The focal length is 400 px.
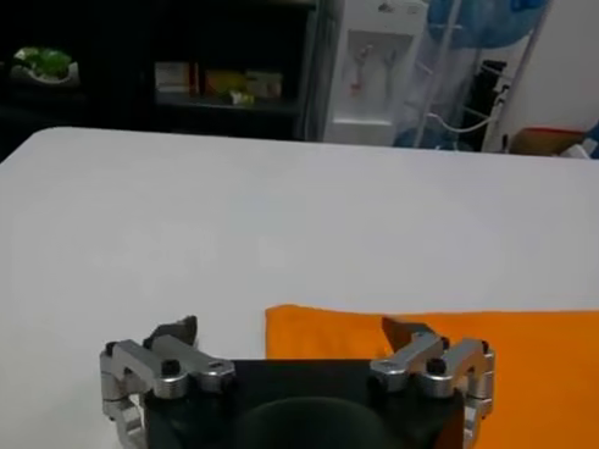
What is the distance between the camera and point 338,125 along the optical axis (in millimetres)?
1555

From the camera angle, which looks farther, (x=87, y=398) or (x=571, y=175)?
(x=571, y=175)

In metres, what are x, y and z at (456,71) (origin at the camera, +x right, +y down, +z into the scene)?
(0.721, -0.705, 1.900)

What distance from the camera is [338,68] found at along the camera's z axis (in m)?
1.44

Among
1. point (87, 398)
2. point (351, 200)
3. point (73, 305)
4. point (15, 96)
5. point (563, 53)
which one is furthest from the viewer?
point (563, 53)

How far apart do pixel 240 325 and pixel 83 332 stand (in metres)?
0.09

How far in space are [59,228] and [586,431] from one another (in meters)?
0.35

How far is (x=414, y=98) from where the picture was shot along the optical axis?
1873mm

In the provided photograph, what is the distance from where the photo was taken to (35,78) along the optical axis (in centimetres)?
136.5

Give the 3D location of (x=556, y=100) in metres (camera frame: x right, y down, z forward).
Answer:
(1.277, -0.615, 2.081)

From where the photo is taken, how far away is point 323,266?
29.3cm

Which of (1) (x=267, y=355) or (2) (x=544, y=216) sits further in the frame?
(2) (x=544, y=216)

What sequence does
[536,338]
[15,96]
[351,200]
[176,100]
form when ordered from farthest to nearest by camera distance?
[176,100]
[15,96]
[351,200]
[536,338]

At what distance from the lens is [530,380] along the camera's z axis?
229 millimetres

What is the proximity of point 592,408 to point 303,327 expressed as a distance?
158mm

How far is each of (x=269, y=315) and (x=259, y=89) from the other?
1.55m

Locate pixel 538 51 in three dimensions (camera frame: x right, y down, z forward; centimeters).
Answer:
(109.7, -79.4, 192.2)

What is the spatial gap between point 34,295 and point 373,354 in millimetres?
206

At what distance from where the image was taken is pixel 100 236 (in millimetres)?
287

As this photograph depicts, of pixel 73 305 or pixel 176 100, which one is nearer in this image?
pixel 73 305

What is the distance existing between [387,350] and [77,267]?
20.4 centimetres

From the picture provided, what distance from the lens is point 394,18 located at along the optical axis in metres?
1.36

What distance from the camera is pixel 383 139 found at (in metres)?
1.63
